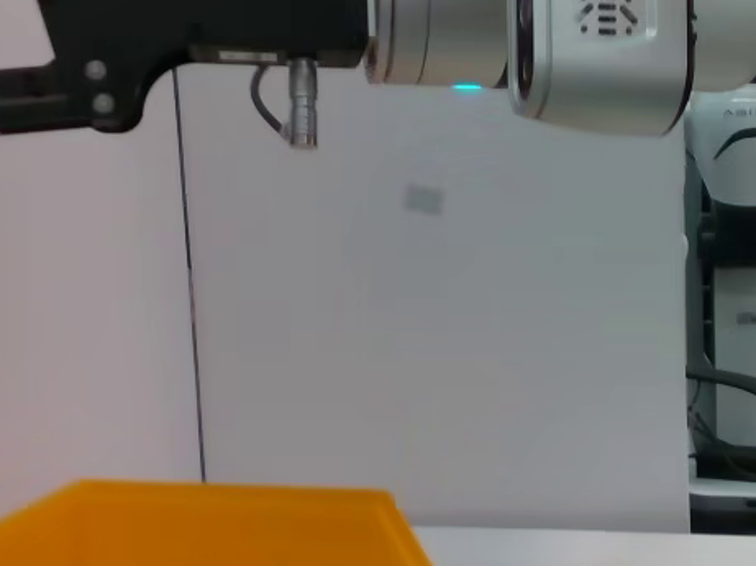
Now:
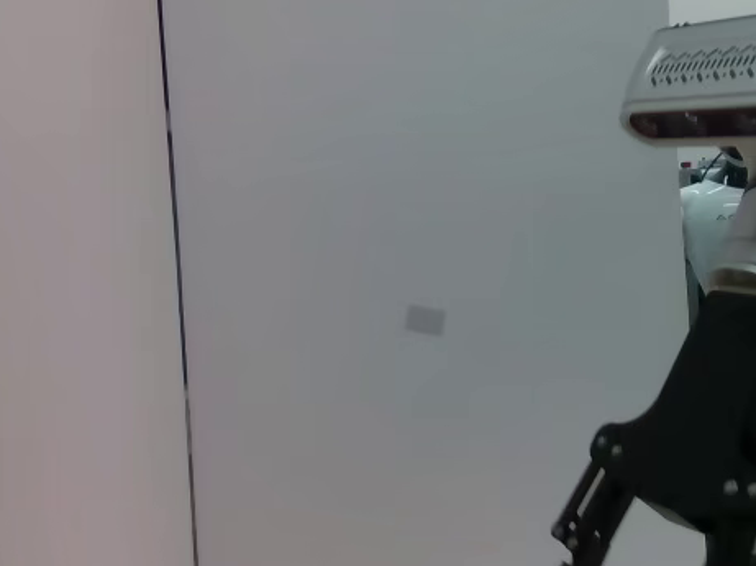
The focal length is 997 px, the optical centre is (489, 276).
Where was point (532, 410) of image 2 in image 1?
[527, 291]
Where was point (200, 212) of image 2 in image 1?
[203, 85]
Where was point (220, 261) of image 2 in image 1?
[223, 136]
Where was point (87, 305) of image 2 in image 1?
[92, 174]
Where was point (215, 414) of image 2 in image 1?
[219, 286]
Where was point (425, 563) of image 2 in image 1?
[420, 434]
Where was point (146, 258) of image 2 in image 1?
[149, 129]
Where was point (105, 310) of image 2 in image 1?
[110, 179]
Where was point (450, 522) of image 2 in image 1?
[445, 396]
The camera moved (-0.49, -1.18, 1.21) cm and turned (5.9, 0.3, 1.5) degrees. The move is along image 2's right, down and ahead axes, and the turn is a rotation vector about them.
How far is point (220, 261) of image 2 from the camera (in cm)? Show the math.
Same point in image 1: (223, 136)
Lens distortion: small
Without the rotation = (223, 136) rotated by (-5.9, -0.3, -1.5) degrees = (218, 246)
Parallax in y = 246 − 261 = -15 px
Pixels from centre = 246 − 276 = -30 px
Depth = (focal length × move down − pixels from centre × move ahead) ÷ parallax = (997 × (-1.18) − (-30) × 1.21) ÷ (-15) = (-1176.46 − (-36.3)) ÷ (-15) = -1140.16 ÷ (-15) = 76.0 cm
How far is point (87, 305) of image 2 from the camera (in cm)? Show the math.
Same point in image 1: (92, 174)
Lens distortion: small
Without the rotation = (92, 174) rotated by (-5.9, -0.3, -1.5) degrees = (87, 287)
Parallax in y = 287 − 305 = -18 px
Pixels from centre = 287 − 276 = 11 px
Depth = (focal length × move down − pixels from centre × move ahead) ÷ parallax = (997 × (-1.18) − 11 × 1.21) ÷ (-18) = (-1176.46 − 13.31) ÷ (-18) = -1189.77 ÷ (-18) = 66.1 cm
